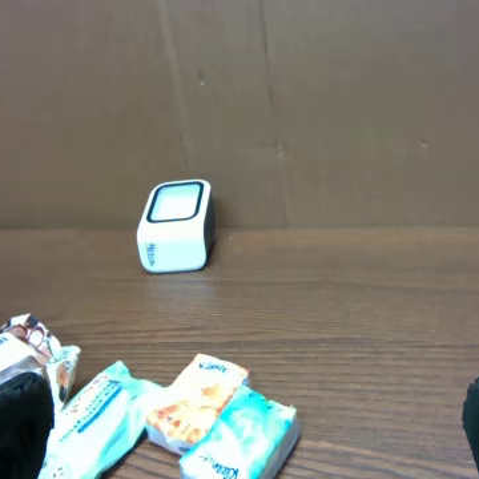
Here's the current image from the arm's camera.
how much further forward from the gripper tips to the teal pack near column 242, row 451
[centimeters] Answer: Around 11.9 cm.
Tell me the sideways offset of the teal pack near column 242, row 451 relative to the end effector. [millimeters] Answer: Left: 12 mm.
